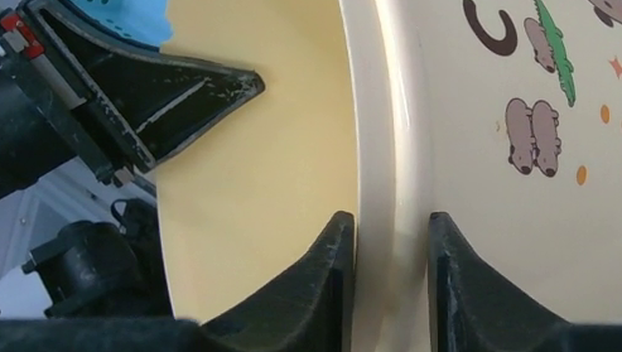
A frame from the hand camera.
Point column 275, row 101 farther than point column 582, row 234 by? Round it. 12 cm
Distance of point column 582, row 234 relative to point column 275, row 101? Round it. 17 cm
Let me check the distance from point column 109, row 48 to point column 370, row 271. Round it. 21 cm
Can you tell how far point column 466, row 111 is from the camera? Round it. 14 cm
